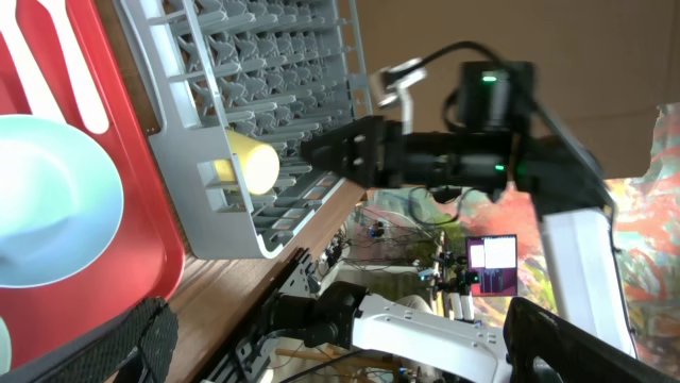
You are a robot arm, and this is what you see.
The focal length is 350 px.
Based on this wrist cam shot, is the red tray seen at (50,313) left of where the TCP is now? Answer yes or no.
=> yes
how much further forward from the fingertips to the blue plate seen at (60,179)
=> 18.9cm
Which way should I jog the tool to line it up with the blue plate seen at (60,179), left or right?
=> left
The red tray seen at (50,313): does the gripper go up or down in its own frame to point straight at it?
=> down
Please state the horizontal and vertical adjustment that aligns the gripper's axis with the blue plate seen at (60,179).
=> left by 23.5cm and down by 4.3cm
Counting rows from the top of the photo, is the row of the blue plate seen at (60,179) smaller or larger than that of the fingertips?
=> smaller
